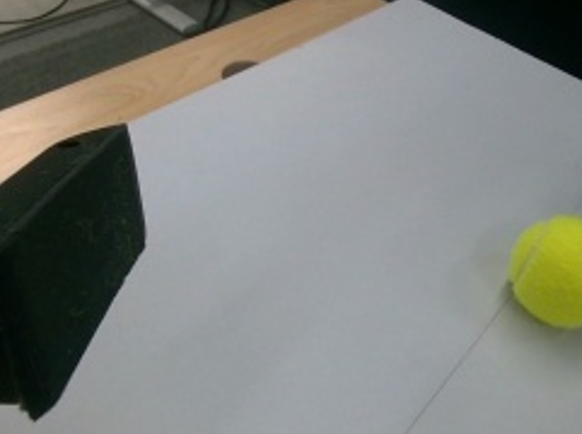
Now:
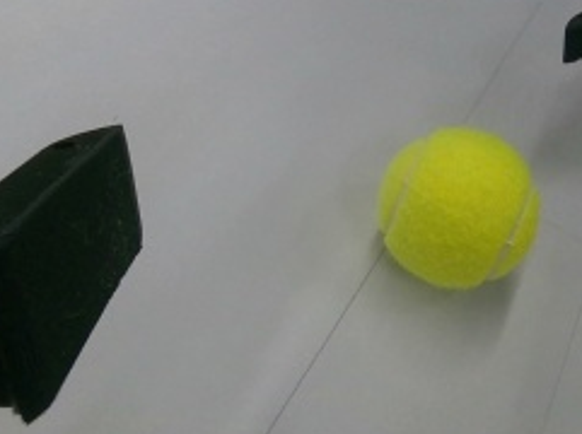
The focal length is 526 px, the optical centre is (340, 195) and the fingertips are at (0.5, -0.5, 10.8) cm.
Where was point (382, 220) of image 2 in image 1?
[514, 272]
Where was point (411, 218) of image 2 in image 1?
[538, 269]
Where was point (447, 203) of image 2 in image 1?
[564, 261]
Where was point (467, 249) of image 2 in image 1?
[576, 293]
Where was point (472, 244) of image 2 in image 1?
[579, 290]
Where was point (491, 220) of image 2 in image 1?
out of view
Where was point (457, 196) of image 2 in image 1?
[571, 257]
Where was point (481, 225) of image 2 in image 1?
out of view
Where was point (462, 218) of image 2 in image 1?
[574, 271]
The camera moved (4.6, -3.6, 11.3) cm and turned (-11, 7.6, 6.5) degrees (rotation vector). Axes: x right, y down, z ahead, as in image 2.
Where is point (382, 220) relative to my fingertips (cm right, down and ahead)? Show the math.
In image 1: (514, 272)
Lens distortion: small
Without the rotation = (514, 272) rotated by (11, -7.6, -6.5) degrees = (440, 154)
Disparity in y = 154 - 220 = -66 px
Pixels from centre = 154 - 195 = -41 px
Depth = (focal length × move down - pixels from centre × move ahead) / disparity = (526 × (-3.6) - (-41) × 11.3) / (-66) = (-1893.6 - (-463.3)) / (-66) = -1430.3 / (-66) = 21.7 cm
Right of the camera = (x - centre x) × depth / focal length = (382 - 340) × 21.7 / 526 = 1.7 cm
Down from the camera = (y - centre y) × depth / focal length = (220 - 195) × 21.7 / 526 = 1.0 cm
Offset = (right, down, depth) - fingertips = (1.7, 1.0, 21.7) - (0.5, -0.5, 10.8) = (1.2, 1.5, 10.9) cm
If I closed now, would that point be between the fingertips? no
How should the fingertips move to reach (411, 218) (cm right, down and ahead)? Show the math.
In image 1: (538, 269)
Lens distortion: small
Without the rotation = (538, 269) rotated by (11, -7.6, -6.5) degrees = (462, 149)
Disparity in y = 149 - 218 = -69 px
Pixels from centre = 149 - 195 = -46 px
Depth = (focal length × move down - pixels from centre × move ahead) / disparity = (526 × (-3.6) - (-46) × 11.3) / (-69) = (-1893.6 - (-519.8)) / (-69) = -1373.8 / (-69) = 19.9 cm
Right of the camera = (x - centre x) × depth / focal length = (411 - 340) × 19.9 / 526 = 2.7 cm
Down from the camera = (y - centre y) × depth / focal length = (218 - 195) × 19.9 / 526 = 0.9 cm
Offset = (right, down, depth) - fingertips = (2.7, 0.9, 19.9) - (0.5, -0.5, 10.8) = (2.2, 1.4, 9.1) cm
If I closed now, would that point be between the fingertips? no
